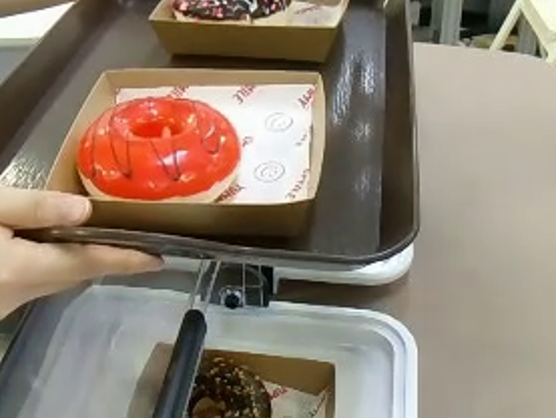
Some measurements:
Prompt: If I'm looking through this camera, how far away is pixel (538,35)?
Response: About 175.2 cm.

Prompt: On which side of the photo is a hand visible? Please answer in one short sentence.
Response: A hand is visible on the left side of the photo.

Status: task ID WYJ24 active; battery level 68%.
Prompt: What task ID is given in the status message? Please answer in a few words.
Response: Task ID WYJ24

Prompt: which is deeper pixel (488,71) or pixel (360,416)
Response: Pixel (488,71).

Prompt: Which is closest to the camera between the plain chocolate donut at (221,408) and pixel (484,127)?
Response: The plain chocolate donut at (221,408).

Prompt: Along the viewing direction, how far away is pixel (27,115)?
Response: About 51.5 cm.

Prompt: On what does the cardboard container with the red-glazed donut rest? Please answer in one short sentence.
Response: The container rests on a dark brown tray.

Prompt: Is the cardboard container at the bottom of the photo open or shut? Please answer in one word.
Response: Open

